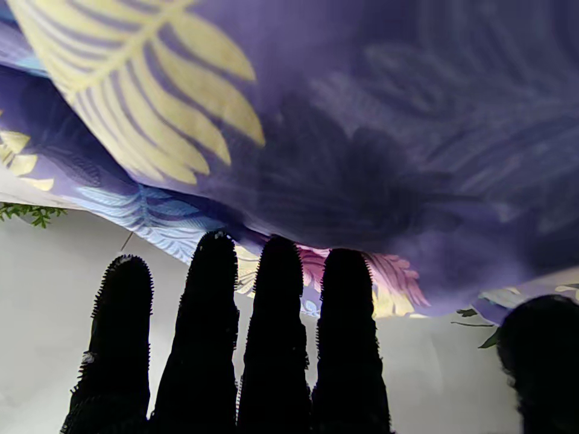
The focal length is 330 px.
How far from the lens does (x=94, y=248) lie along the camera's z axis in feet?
1.87

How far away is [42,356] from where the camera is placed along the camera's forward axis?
1.623 feet

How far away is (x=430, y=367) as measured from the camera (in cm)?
84.2

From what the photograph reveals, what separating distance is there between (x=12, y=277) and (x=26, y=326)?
0.286 ft

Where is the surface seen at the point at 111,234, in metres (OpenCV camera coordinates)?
(-0.334, 0.033, 0.589)

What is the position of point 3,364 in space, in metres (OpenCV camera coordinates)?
(-0.456, 0.235, 0.475)

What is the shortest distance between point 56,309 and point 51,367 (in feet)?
0.30

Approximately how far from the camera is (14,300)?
50.5 centimetres

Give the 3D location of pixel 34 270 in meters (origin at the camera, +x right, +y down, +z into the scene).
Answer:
(-0.443, 0.092, 0.527)

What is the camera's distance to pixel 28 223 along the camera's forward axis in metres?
0.55

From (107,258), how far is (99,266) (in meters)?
0.02

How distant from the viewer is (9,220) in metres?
0.54

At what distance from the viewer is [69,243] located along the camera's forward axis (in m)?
0.56

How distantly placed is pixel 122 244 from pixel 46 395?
0.27 meters

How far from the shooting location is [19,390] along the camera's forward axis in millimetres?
473

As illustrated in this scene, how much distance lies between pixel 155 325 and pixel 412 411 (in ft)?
2.05

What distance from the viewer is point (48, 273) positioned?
53.3 centimetres

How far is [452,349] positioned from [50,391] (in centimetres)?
87.9
